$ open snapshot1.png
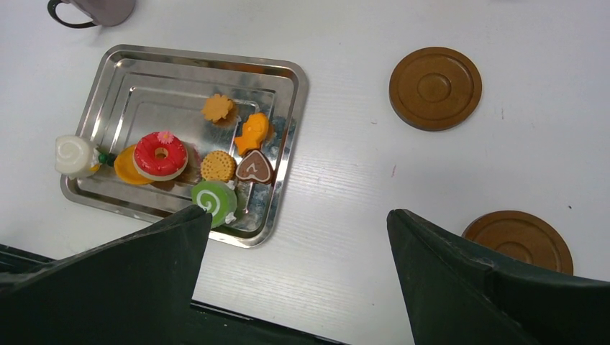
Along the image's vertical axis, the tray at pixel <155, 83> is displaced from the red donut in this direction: up.
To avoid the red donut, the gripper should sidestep right.
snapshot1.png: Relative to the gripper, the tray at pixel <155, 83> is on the left.
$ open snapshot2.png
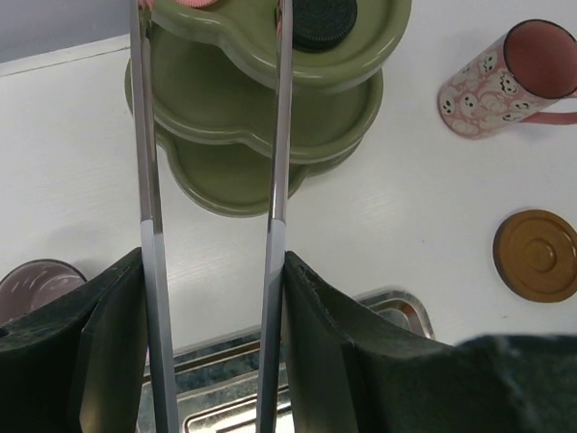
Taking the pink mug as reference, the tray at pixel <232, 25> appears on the left side in the photo.
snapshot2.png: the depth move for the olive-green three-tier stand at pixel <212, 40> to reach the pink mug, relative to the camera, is farther
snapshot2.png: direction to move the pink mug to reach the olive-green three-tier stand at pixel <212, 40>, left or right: left
